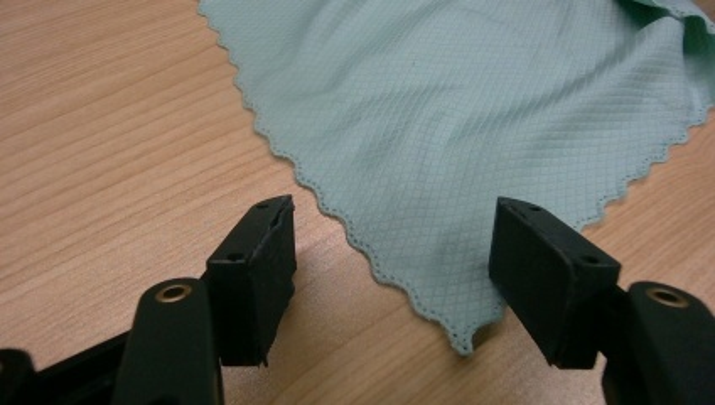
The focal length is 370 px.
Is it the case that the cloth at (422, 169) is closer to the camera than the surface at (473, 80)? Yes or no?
Yes.

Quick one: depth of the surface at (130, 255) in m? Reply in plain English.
That's 0.108 m.

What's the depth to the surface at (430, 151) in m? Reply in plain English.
Roughly 0.127 m from the viewpoint.

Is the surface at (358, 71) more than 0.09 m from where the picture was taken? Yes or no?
Yes.

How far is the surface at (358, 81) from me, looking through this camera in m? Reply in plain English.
It's roughly 0.146 m from the lens.

